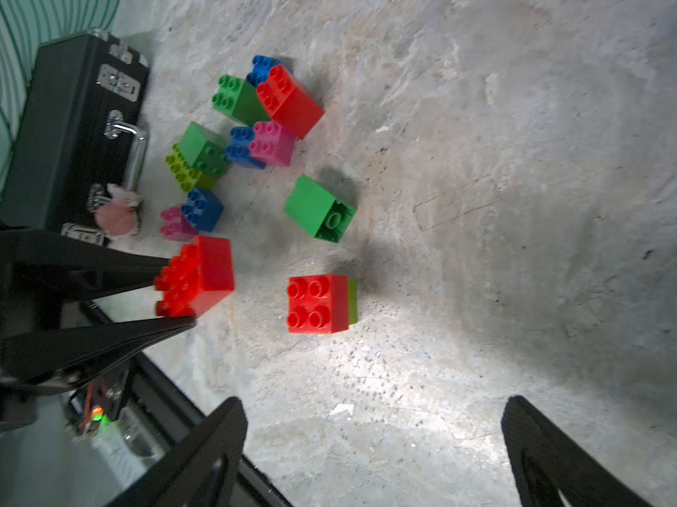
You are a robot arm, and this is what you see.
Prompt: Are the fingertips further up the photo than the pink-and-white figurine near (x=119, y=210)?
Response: No.

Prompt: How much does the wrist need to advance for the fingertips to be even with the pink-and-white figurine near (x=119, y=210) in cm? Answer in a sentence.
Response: To be level with the pink-and-white figurine near (x=119, y=210), the gripper must still advance 27.5 cm.

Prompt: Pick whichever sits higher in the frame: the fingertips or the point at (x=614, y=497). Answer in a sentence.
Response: In the frame, the fingertips appear higher than the point at (x=614, y=497).

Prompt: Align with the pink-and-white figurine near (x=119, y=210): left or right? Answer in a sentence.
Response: To bring the tool in line with the pink-and-white figurine near (x=119, y=210), nudge it left.

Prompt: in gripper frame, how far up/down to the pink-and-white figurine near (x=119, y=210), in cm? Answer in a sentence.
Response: The up/down move of the end effector in its own frame that lines it up with the pink-and-white figurine near (x=119, y=210) is 2.9 cm down.

